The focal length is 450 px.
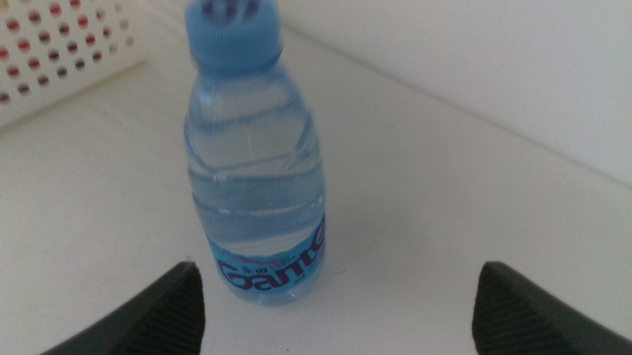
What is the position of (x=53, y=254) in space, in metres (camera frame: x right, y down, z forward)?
(-0.160, 0.047, 0.280)

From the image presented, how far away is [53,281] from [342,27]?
29.8 cm

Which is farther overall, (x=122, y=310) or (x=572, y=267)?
(x=572, y=267)

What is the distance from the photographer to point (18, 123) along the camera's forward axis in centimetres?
36.1

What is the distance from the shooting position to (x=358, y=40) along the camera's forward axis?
39.5cm

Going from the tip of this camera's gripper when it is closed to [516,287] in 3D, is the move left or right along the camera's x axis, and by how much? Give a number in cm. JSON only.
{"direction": "right", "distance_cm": 3.8}

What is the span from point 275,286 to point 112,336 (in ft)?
0.514

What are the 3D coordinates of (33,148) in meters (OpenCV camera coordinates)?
(-0.213, -0.024, 0.345)

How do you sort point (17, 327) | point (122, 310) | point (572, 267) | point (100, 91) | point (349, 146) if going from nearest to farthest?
point (122, 310) < point (17, 327) < point (572, 267) < point (349, 146) < point (100, 91)

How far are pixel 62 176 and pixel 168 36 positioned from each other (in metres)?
0.197

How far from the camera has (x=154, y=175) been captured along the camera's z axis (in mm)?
327

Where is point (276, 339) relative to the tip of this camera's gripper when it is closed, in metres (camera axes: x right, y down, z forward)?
(-0.026, 0.056, 0.126)

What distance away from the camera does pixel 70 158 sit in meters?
0.337

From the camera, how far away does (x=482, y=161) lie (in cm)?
33.6

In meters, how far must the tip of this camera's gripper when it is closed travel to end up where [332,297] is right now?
0.147

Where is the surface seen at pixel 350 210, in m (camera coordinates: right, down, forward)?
(0.028, 0.021, 0.304)

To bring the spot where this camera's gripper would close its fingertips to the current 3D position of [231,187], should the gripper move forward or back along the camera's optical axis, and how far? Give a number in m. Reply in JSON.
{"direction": "forward", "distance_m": 0.066}

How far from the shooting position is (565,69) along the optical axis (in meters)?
0.294

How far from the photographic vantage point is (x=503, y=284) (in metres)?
0.102

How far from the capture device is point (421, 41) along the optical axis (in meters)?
0.353

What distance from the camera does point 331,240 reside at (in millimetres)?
287

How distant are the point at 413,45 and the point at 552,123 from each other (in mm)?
120

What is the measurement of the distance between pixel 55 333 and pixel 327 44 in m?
0.318

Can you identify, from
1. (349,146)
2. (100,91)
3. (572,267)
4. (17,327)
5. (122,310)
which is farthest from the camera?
(100,91)

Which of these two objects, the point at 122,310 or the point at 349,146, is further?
the point at 349,146

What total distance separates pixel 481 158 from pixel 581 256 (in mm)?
95

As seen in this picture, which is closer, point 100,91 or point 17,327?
point 17,327
